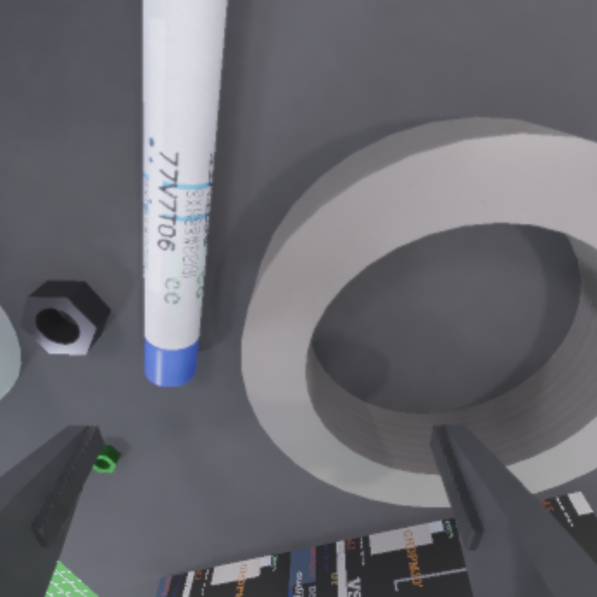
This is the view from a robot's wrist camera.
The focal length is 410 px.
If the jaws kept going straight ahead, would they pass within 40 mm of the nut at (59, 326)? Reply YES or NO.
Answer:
NO.
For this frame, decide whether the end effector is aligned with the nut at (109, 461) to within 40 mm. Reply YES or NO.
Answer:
NO.
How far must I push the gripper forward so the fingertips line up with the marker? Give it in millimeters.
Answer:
15 mm.
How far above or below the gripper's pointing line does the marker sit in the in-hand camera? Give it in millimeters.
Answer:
Up: 78 mm.
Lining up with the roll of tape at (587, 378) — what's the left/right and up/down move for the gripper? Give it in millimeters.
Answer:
Right: 85 mm / up: 9 mm.
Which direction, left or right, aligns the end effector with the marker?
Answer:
Left.
